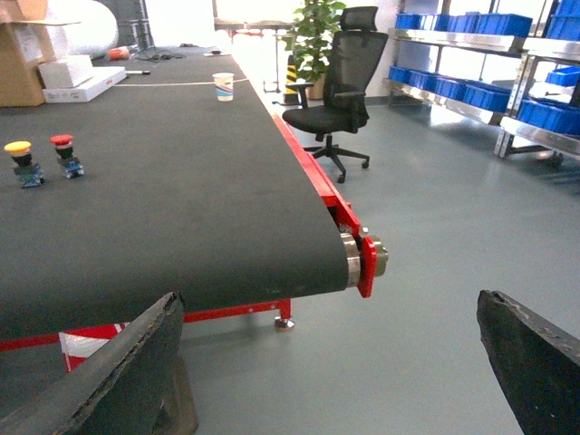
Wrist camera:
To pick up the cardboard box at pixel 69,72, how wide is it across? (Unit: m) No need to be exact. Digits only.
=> 0.1
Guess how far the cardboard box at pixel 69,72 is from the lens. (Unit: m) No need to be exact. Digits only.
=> 1.2
